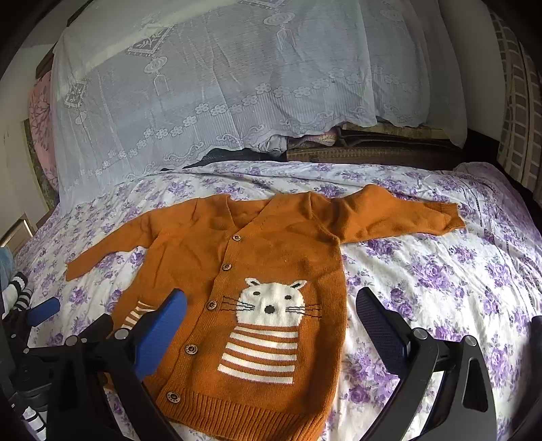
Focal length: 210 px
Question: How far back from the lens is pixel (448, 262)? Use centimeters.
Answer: Maybe 21.9 cm.

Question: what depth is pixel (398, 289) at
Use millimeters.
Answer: Somewhere near 212 mm.

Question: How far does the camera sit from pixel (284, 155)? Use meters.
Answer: The depth is 0.651 m.

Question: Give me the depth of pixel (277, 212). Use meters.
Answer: Its depth is about 0.364 m.

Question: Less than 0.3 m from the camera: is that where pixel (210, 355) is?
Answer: Yes

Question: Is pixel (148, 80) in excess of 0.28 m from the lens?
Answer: Yes

